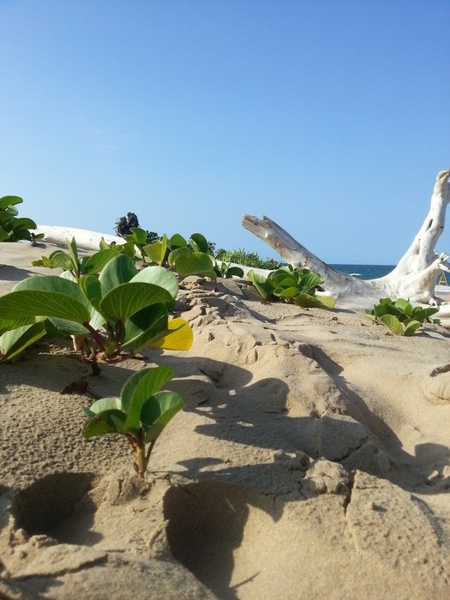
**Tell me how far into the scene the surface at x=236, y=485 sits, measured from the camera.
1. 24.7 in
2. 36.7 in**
2.

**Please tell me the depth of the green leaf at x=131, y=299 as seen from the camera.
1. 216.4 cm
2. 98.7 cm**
2.

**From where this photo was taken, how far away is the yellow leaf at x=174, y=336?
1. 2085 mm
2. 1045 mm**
2.

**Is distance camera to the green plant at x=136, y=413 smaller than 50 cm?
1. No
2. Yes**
1.

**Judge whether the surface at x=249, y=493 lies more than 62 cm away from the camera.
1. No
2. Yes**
2.

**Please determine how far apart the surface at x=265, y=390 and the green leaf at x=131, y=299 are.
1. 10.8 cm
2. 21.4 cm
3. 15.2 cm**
2.

